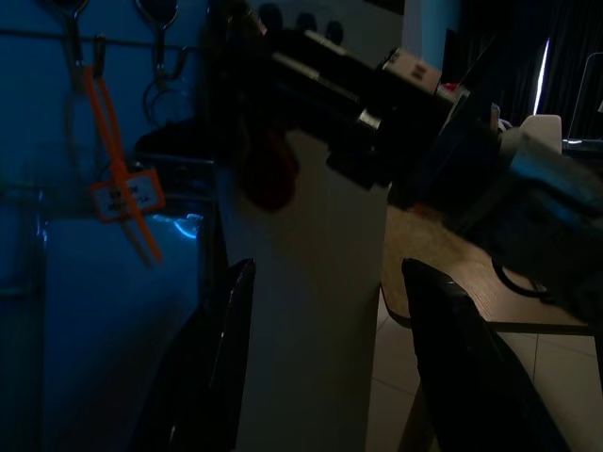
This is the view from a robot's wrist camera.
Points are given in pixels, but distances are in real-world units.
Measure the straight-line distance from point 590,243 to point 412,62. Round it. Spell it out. four inches
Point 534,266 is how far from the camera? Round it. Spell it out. six inches
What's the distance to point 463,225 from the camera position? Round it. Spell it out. seven inches
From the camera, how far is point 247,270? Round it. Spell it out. four inches
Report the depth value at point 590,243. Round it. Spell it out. six inches
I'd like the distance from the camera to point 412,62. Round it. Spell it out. six inches
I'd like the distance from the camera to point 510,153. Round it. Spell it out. six inches
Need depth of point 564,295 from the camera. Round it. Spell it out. six inches
